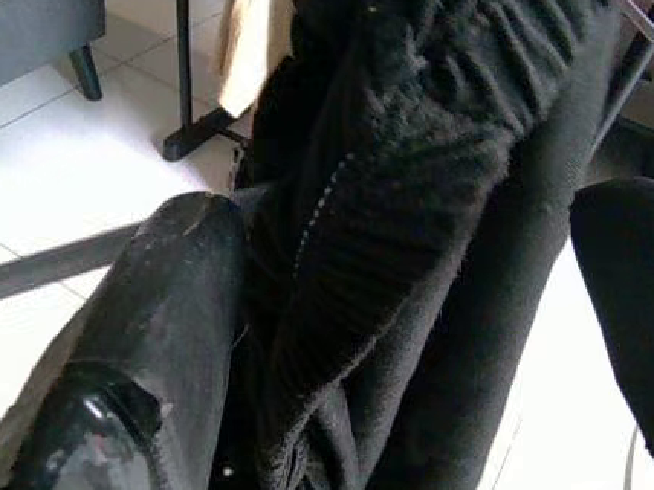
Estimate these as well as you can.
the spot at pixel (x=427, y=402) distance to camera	11.6 cm
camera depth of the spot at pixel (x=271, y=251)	9.2 cm
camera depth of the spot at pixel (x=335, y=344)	8.9 cm
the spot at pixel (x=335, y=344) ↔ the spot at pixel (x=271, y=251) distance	1.7 cm
